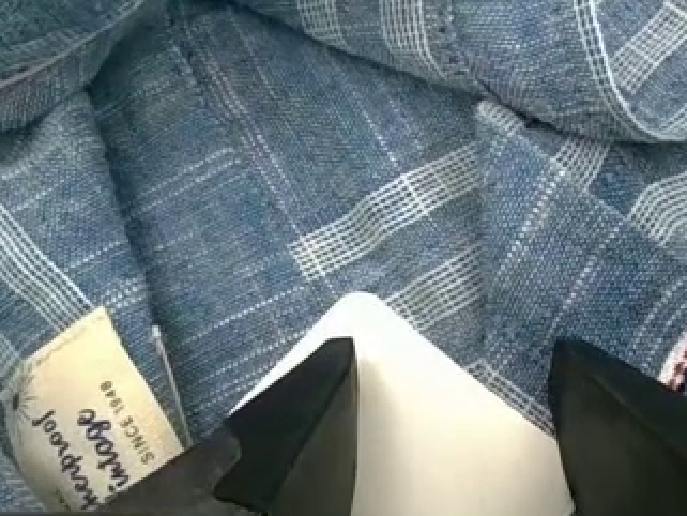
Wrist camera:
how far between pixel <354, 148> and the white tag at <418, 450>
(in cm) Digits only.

5.3

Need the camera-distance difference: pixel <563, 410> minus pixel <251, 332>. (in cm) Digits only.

-2.3

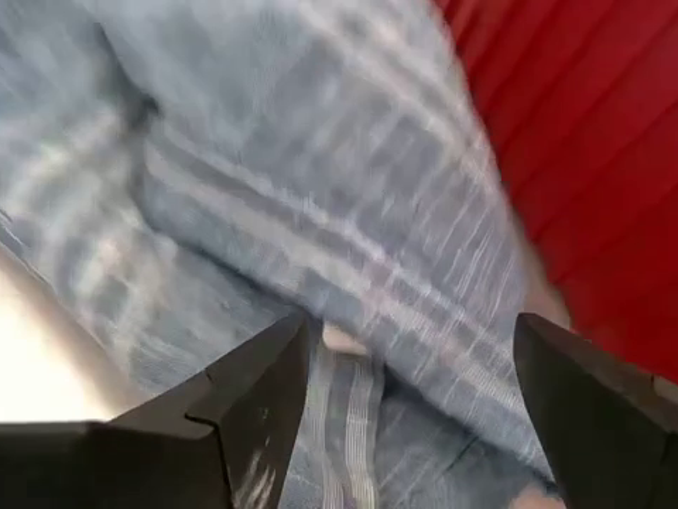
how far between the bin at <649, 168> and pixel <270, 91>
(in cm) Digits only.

16.7

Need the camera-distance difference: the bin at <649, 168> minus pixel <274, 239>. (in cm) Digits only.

2.6

